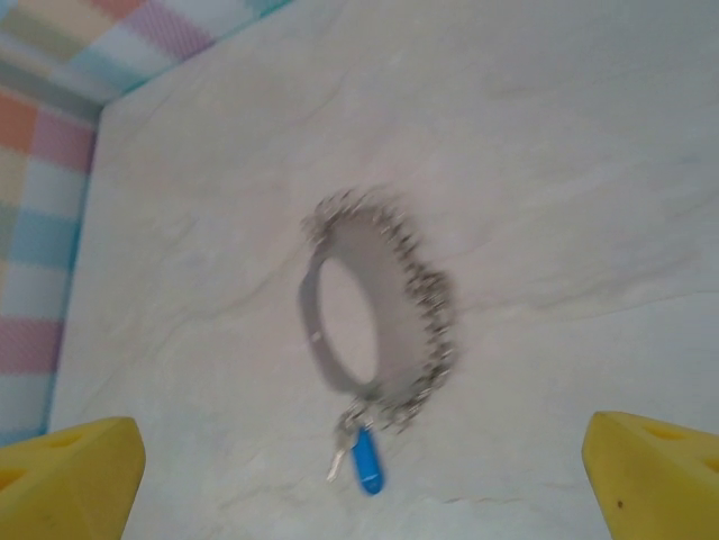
camera to the blue-headed key at (366, 461) distance pls
Answer:
32.7 cm
Is the distance from the camera to point (25, 105) smaller than the distance from the camera to point (269, 519)? (yes/no)
Answer:
no
which is nearer, point (442, 83) or point (700, 225)
Answer:
point (700, 225)
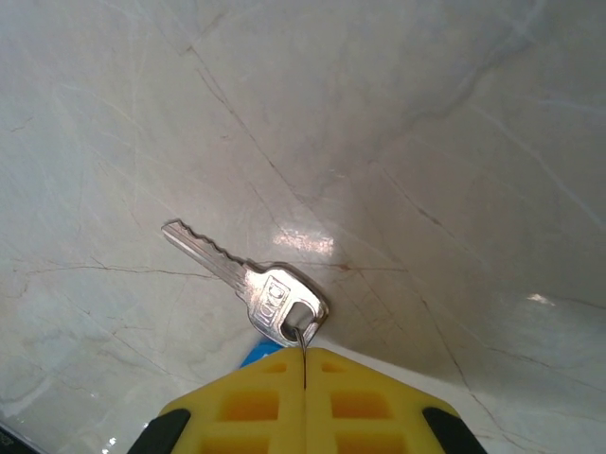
camera to point (162, 405) distance pls
Answer:
17.0 cm
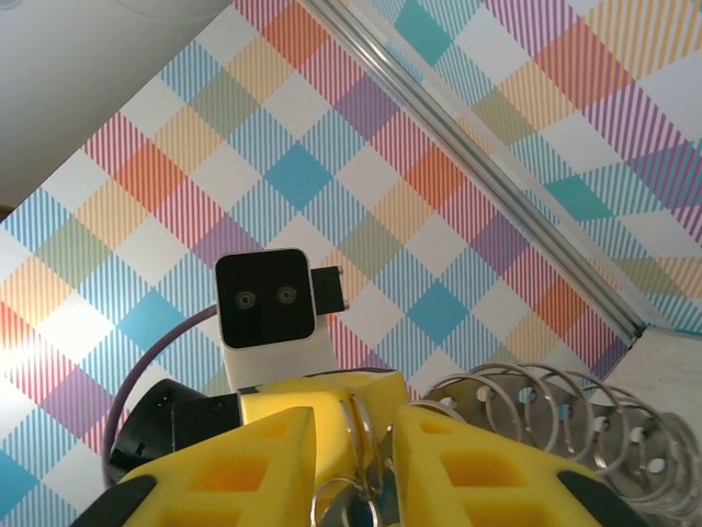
camera to point (414, 247) distance pls
Answer:
77.8 cm
